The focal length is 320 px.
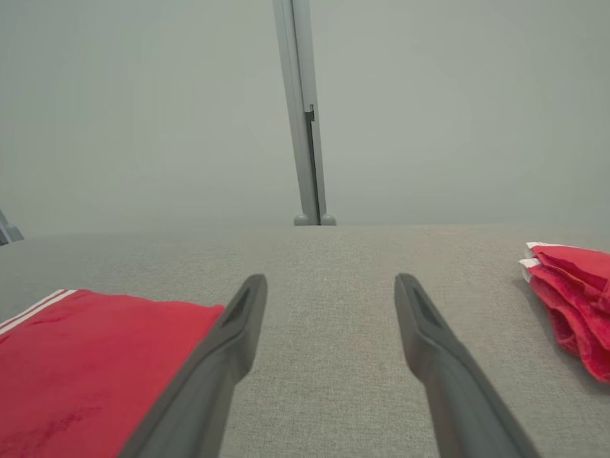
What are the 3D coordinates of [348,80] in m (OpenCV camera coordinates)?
(0.092, -0.314, 0.690)

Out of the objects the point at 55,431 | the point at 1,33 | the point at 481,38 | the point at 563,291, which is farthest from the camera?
the point at 1,33

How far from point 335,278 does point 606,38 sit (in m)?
0.689

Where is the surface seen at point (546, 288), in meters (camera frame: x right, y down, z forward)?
(0.222, 0.054, 0.274)

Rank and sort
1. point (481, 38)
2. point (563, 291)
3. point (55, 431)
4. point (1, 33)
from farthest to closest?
1. point (1, 33)
2. point (481, 38)
3. point (563, 291)
4. point (55, 431)

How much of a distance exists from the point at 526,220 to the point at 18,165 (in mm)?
1399

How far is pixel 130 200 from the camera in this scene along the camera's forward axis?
941 millimetres

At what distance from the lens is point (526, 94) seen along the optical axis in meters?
0.621

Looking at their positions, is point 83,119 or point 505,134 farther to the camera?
point 83,119

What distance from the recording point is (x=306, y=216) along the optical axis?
857 millimetres

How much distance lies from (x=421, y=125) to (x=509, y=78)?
7.19 inches

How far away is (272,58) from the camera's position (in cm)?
70.7

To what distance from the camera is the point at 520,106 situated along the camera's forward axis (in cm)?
63.1

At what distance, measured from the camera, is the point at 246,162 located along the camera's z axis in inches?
32.32

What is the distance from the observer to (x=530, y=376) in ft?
0.730

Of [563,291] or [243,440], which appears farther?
[563,291]

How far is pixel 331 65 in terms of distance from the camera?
2.248 feet

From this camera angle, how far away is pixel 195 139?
2.694 feet

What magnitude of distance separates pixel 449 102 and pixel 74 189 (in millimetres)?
1034

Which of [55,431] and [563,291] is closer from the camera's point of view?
[55,431]

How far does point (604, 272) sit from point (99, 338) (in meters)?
0.422

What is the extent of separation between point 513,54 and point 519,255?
0.457 meters

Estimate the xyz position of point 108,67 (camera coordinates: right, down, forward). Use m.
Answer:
(-0.461, -0.377, 0.784)
